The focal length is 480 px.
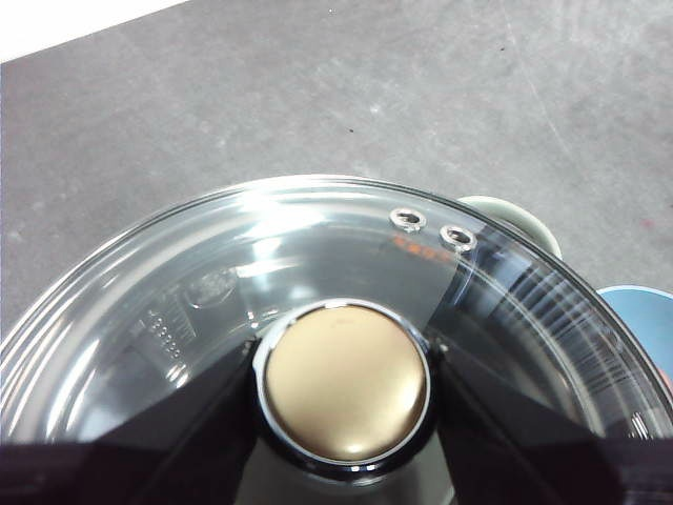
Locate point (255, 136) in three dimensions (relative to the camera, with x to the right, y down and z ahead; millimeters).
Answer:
(-85, -112, 457)

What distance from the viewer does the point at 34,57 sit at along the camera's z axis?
510 mm

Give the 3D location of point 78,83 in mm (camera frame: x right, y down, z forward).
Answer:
(-272, -174, 491)

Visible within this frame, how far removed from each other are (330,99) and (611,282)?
1.017 ft

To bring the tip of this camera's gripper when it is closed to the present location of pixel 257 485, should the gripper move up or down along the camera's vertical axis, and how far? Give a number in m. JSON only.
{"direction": "down", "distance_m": 0.025}

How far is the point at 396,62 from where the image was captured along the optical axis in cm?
53.1

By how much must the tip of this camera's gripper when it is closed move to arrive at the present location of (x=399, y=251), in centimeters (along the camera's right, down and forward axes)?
(2.1, -2.7, 4.9)

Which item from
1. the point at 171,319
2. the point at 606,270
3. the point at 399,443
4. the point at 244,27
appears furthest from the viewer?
the point at 244,27

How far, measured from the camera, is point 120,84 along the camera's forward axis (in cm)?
49.3

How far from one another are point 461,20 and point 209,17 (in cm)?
30.1

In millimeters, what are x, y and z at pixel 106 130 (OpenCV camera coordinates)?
(-225, -116, 455)

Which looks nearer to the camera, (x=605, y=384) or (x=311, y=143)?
(x=605, y=384)

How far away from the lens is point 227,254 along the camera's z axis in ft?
0.586

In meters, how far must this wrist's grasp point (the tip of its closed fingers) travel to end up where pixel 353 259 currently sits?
0.057

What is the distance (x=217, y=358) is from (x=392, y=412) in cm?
9.4

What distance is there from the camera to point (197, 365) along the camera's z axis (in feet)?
0.565

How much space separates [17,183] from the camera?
416 millimetres

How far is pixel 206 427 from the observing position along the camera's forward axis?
0.087 m

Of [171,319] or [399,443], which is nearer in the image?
[399,443]

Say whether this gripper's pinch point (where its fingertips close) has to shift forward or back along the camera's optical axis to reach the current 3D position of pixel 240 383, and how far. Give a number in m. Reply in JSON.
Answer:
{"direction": "back", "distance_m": 0.029}

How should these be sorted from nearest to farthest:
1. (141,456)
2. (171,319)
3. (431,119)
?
(141,456) → (171,319) → (431,119)

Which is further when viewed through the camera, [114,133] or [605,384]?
[114,133]

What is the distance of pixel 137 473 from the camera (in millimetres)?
65

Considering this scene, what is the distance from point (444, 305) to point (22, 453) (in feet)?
0.469

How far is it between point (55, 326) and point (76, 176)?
32.2 cm

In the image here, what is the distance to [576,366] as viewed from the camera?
15.4 cm

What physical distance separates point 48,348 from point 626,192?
0.457 meters
